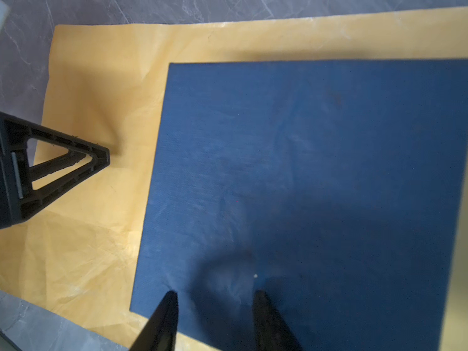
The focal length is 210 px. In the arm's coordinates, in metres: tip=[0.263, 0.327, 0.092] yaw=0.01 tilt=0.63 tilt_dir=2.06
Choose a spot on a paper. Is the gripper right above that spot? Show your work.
Paper: at (62, 260)
Going straight down, the gripper lands at: (221, 295)
Offset right in the image ≈ -0.181 m
Offset up in the image ≈ -0.014 m, ignoring height (the point only appears above the landing spot because of the viewpoint)
Image right, in the arm's axes = (cos(yaw), sin(yaw)) = (cos(0.01), sin(0.01)) = (1.000, 0.010)
Image up, in the arm's axes = (-sin(yaw), cos(yaw)) = (-0.010, 1.000)
Move = offset right * image right + offset up * image up = -0.181 * (1.000, 0.010) + (-0.014) * (-0.010, 1.000) = (-0.181, -0.016) m
Goal = tip + move = (0.263, 0.327) + (-0.181, -0.016) = (0.082, 0.311) m
Distance to move = sqrt((-0.181)^2 + (-0.016)^2) = 0.182 m
Lined up (within 0.02 m)? 0.182 >= 0.02, so no
